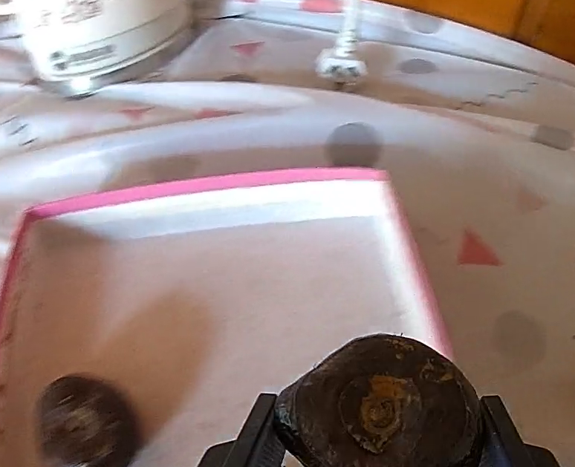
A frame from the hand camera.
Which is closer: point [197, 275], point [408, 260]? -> point [408, 260]
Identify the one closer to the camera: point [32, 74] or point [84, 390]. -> point [84, 390]
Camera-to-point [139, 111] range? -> 28.8 centimetres
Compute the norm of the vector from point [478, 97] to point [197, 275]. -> 24.7 centimetres
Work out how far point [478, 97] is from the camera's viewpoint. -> 31.9 centimetres
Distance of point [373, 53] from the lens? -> 36.1 centimetres
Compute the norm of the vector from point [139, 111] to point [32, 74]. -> 17.6 centimetres
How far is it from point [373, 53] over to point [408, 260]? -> 24.0 centimetres
